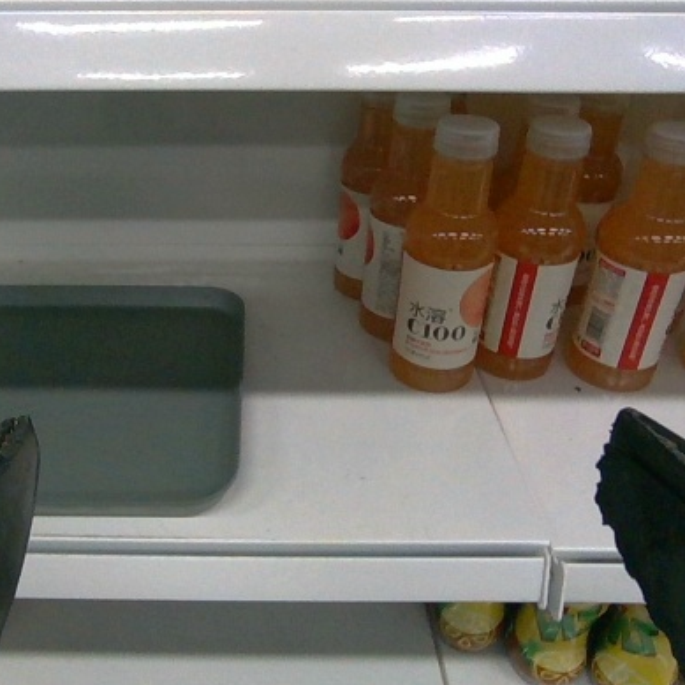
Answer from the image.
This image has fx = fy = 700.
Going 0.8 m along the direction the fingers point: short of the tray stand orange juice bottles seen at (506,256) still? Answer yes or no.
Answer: no
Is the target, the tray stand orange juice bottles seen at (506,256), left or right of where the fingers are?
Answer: right
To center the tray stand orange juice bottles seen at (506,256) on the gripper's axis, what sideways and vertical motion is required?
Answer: 0.166 m to the right / 0.162 m down
